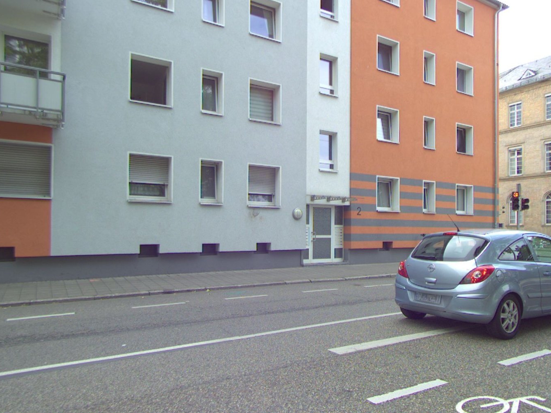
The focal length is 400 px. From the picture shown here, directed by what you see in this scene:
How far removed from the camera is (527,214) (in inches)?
1373

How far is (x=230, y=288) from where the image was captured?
9.85 meters

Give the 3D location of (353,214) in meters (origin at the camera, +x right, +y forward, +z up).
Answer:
(3.03, 15.61, -0.29)

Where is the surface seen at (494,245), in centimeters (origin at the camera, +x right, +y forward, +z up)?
(305, 559, -52)

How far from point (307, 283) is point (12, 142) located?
27.3ft

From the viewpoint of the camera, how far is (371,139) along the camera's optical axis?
16.2 metres

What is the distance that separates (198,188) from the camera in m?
12.7

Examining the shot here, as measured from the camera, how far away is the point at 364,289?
31.3ft

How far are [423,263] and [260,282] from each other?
5820 millimetres

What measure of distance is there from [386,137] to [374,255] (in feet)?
15.9

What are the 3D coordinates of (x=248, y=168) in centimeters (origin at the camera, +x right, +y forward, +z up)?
(-90, 1369, 123)

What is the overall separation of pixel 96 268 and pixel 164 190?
287 centimetres

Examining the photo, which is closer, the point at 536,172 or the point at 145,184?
the point at 145,184

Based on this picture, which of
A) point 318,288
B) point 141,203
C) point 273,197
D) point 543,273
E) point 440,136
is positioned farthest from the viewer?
point 440,136

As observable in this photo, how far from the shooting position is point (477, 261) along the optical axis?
5.32 metres

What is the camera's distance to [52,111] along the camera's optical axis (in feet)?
31.3

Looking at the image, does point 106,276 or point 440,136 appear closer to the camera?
point 106,276

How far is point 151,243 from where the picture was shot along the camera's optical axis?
12.0m

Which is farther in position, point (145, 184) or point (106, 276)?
point (145, 184)

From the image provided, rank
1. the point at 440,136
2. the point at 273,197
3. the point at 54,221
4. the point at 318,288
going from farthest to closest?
the point at 440,136
the point at 273,197
the point at 54,221
the point at 318,288

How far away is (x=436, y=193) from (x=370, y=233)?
4.27 meters

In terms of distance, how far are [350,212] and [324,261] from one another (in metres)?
2.12

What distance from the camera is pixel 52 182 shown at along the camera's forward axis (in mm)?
10436
